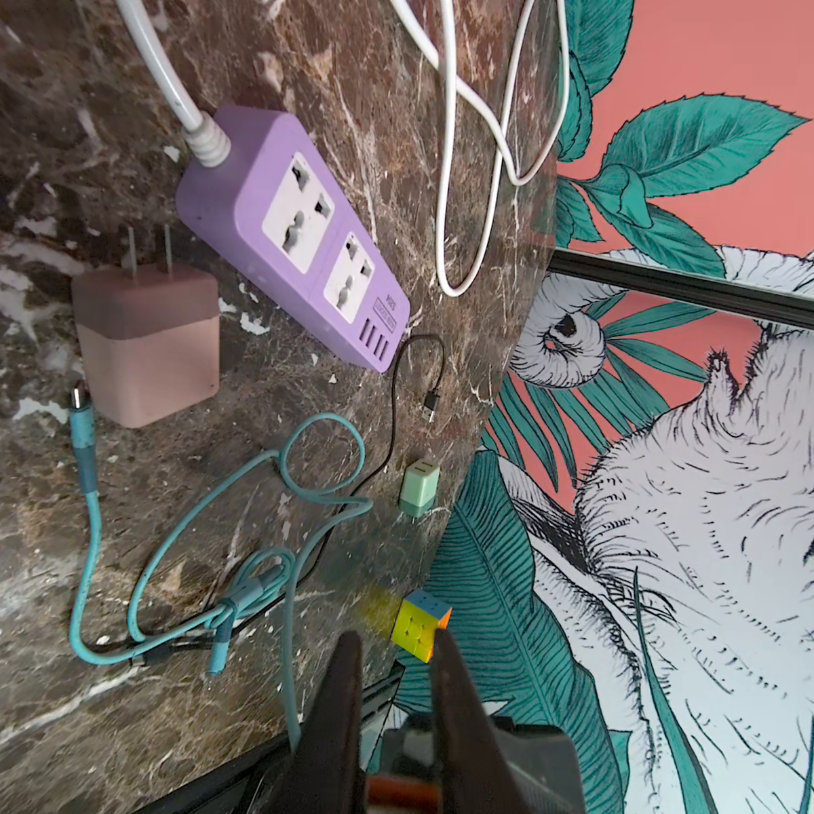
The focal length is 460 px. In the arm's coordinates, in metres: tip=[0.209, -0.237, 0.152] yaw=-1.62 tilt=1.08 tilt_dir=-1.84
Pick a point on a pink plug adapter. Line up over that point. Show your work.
Pink plug adapter: pixel (146, 315)
Spot straight below the gripper: (18, 427)
Gap right in the picture ≈ 0.038 m
Gap up in the picture ≈ 0.027 m
Picture right, in the arm's axes = (cos(yaw), sin(yaw)) = (cos(-1.62), sin(-1.62)) = (-0.049, -0.999)
Picture up, in the arm's axes = (-sin(yaw), cos(yaw)) = (0.999, -0.049)
Move = gap right × picture right + gap up × picture up = 0.038 × (-0.049, -0.999) + 0.027 × (0.999, -0.049) = (0.025, -0.039) m
Target = tip + move = (0.209, -0.237) + (0.025, -0.039) = (0.234, -0.276) m
Length of the move = √(0.025² + (-0.039)²) = 0.046 m
Lined up before moving (within 0.02 m)? 0.046 ≥ 0.02, so no
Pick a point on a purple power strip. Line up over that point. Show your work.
Purple power strip: pixel (223, 196)
Spot straight below the gripper: (18, 427)
Gap right in the picture ≈ 0.080 m
Gap up in the picture ≈ 0.051 m
Picture right, in the arm's axes = (cos(yaw), sin(yaw)) = (cos(-1.62), sin(-1.62)) = (-0.049, -0.999)
Picture up, in the arm's axes = (-sin(yaw), cos(yaw)) = (0.999, -0.049)
Move = gap right × picture right + gap up × picture up = 0.080 × (-0.049, -0.999) + 0.051 × (0.999, -0.049) = (0.047, -0.082) m
Target = tip + move = (0.209, -0.237) + (0.047, -0.082) = (0.256, -0.319) m
Length of the move = √(0.047² + (-0.082)²) = 0.095 m
Lined up before moving (within 0.02 m)? 0.095 ≥ 0.02, so no
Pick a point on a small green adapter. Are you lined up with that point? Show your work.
Small green adapter: pixel (417, 496)
Spot straight below the gripper: (18, 427)
Gap right in the picture ≈ 0.248 m
Gap up in the picture ≈ -0.269 m
Picture right, in the arm's axes = (cos(yaw), sin(yaw)) = (cos(-1.62), sin(-1.62)) = (-0.049, -0.999)
Picture up, in the arm's axes = (-sin(yaw), cos(yaw)) = (0.999, -0.049)
Move = gap right × picture right + gap up × picture up = 0.248 × (-0.049, -0.999) + (-0.269) × (0.999, -0.049) = (-0.281, -0.235) m
Target = tip + move = (0.209, -0.237) + (-0.281, -0.235) = (-0.072, -0.472) m
Length of the move = √((-0.281)² + (-0.235)²) = 0.366 m
Lined up (within 0.02 m)? 0.366 ≥ 0.02, so no
